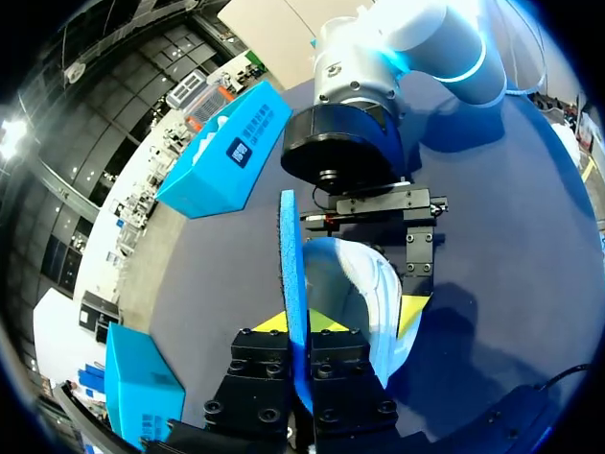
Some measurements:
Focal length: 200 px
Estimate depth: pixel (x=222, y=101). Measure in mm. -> Estimated at 2479 mm.
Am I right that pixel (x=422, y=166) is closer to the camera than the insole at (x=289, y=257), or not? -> no
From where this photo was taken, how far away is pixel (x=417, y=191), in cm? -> I'd say 12.1 cm.
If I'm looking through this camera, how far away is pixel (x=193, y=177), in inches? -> Maybe 13.0 in.
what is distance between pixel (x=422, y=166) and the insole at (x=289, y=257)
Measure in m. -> The distance is about 0.236 m.
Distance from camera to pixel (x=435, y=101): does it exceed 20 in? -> no
